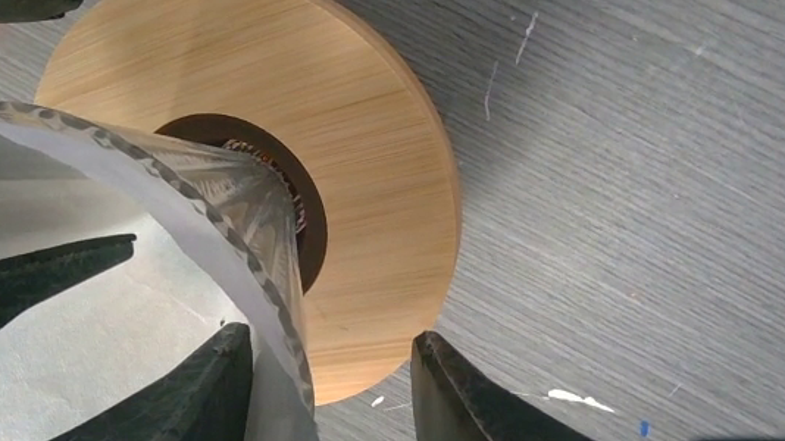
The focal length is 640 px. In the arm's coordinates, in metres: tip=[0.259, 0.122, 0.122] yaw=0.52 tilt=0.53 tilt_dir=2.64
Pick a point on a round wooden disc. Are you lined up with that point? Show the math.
Round wooden disc: pixel (233, 43)
Where the gripper would land: (350, 308)
Offset right in the image ≈ -0.026 m
Offset up in the image ≈ 0.065 m
Image right, in the arm's axes = (cos(yaw), sin(yaw)) = (cos(0.52), sin(0.52)) = (0.868, 0.497)
Image up, in the arm's axes = (-sin(yaw), cos(yaw)) = (-0.497, 0.868)
Move = offset right × image right + offset up × image up = -0.026 × (0.868, 0.497) + 0.065 × (-0.497, 0.868) = (-0.055, 0.043) m
Target = tip + move = (0.259, 0.122) + (-0.055, 0.043) = (0.204, 0.165) m
Length of the move = √((-0.055)² + 0.043²) = 0.070 m
Lined up (within 0.02 m)? 0.070 ≥ 0.02, so no
